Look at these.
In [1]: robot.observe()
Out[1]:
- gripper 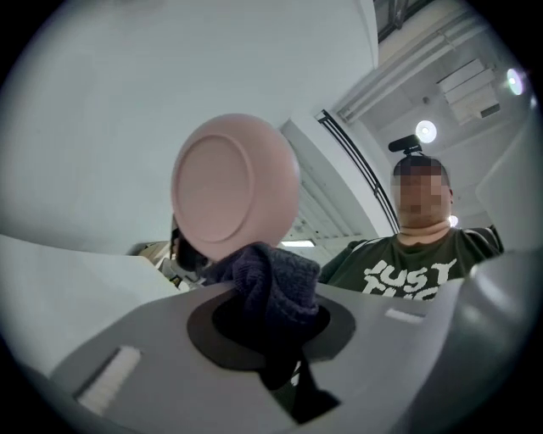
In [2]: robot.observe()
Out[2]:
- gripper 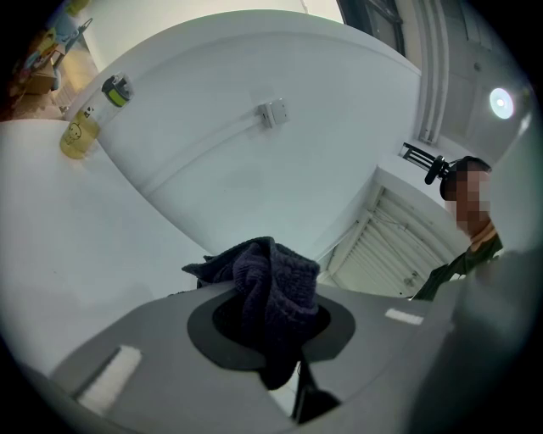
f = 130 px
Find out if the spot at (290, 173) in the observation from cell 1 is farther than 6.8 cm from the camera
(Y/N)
Y
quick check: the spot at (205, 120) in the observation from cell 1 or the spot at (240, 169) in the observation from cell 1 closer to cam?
The spot at (240, 169) in the observation from cell 1
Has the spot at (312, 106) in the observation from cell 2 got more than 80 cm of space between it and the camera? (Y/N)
N
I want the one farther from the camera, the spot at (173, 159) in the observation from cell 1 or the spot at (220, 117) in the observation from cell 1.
The spot at (173, 159) in the observation from cell 1
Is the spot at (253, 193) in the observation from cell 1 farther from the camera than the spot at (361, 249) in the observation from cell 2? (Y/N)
N
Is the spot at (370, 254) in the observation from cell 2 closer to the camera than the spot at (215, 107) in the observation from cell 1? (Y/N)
N
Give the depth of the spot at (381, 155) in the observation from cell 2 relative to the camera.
104.5 cm
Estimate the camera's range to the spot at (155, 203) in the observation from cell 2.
36.0 cm
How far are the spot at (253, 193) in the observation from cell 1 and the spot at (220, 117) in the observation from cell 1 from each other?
12.5 cm
